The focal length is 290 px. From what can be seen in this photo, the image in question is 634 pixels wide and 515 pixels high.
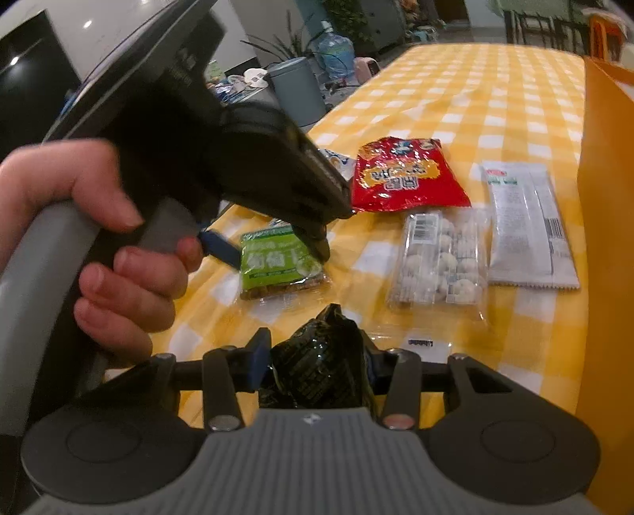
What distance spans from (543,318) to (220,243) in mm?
199

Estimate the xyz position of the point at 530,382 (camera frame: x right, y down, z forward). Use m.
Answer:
(0.103, 0.055, 0.104)

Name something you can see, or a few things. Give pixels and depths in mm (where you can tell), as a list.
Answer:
- orange cardboard box wall (606, 238)
- long white sachet (523, 226): 152 mm

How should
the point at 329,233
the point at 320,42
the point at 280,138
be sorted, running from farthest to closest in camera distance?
1. the point at 320,42
2. the point at 329,233
3. the point at 280,138

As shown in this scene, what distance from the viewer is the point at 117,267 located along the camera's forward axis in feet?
0.258

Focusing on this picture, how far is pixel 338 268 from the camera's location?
7.70 inches

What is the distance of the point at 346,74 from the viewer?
213.9 cm

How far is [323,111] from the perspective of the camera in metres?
1.579

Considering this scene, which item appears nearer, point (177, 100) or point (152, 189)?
point (177, 100)

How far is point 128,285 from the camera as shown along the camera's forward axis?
0.081 m

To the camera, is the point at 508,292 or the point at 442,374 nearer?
the point at 442,374

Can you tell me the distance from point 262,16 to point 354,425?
7.859 ft

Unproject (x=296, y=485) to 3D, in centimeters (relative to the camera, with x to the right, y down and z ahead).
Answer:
(-0.3, 3.5, 3.9)

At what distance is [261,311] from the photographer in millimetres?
194

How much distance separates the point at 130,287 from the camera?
82 mm

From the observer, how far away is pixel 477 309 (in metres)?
0.134

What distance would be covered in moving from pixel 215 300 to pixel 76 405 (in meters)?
0.170

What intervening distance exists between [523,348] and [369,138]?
26.9 centimetres
